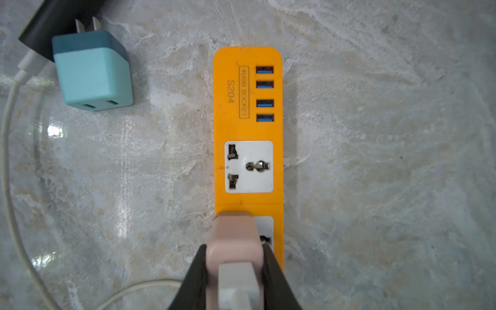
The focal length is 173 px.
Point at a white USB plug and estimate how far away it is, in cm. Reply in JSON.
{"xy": [237, 284], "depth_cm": 6.4}
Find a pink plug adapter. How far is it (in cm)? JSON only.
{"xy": [232, 241], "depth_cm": 7.9}
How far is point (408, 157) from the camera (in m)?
0.157
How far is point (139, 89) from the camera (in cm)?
14.7
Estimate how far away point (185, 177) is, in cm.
15.0
